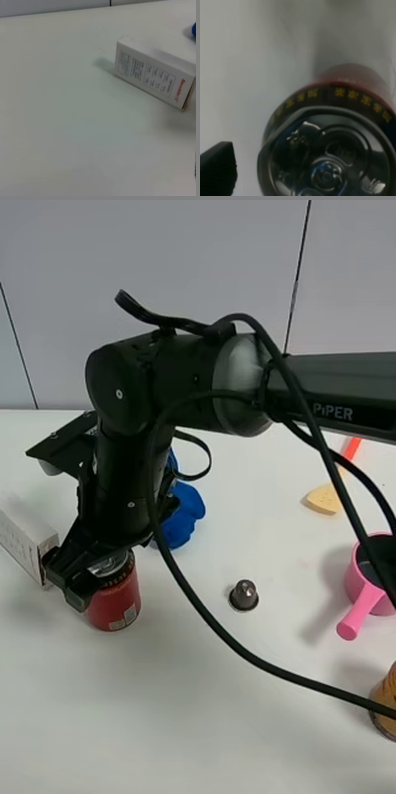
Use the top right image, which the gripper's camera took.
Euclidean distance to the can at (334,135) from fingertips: 34 mm.
